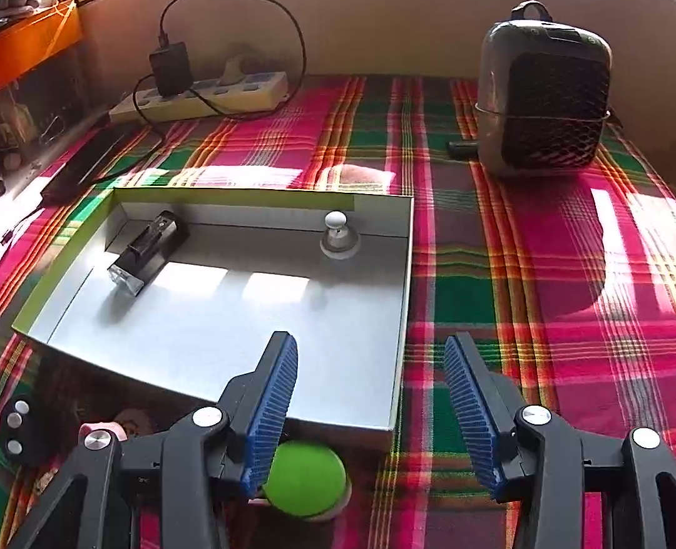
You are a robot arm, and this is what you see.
The surface at (x=340, y=454) appears at a camera distance of seventeen centimetres.
Between the surface at (x=264, y=107) and the surface at (x=392, y=340), the more distant from the lens is the surface at (x=264, y=107).
The surface at (x=76, y=172) and the surface at (x=392, y=340) sit about thirty-nine centimetres from each other.
Measured point to point, the surface at (x=218, y=101) and the surface at (x=456, y=321) are thirty-eight centimetres apart.
Seen from the camera, the surface at (x=76, y=172) lies at a depth of thirty-six centimetres.
